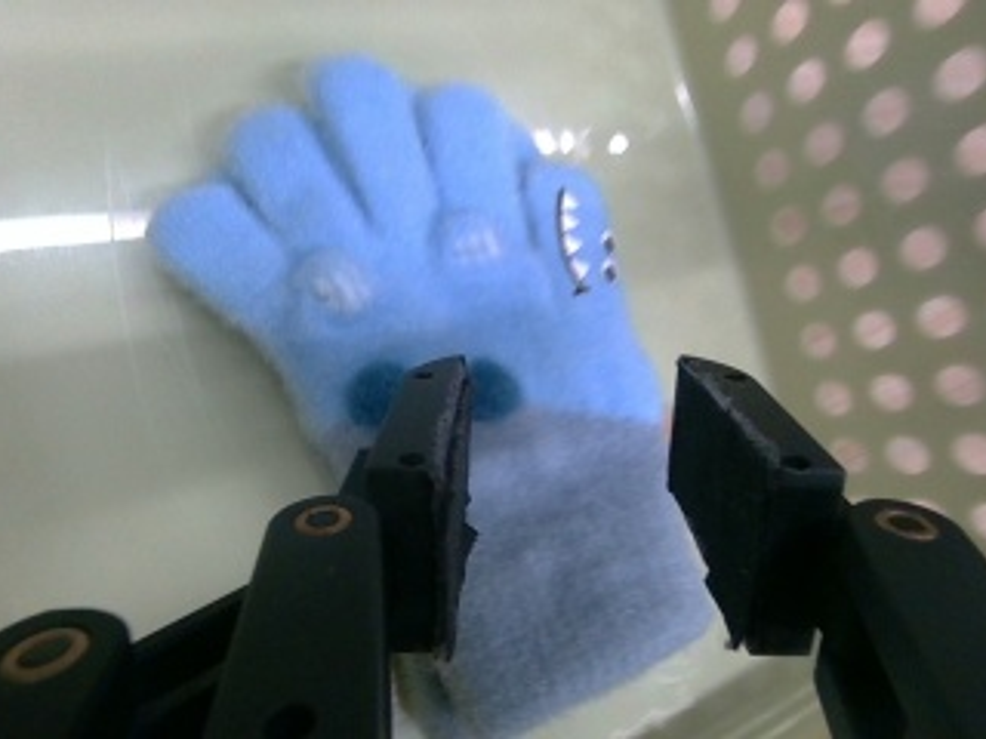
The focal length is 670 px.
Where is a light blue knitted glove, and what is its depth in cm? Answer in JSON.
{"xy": [448, 290], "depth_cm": 13.1}
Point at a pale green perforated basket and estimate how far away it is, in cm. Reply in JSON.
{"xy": [910, 232], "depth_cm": 14.3}
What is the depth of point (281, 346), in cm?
12.1
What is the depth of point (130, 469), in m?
0.127
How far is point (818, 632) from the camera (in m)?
0.078
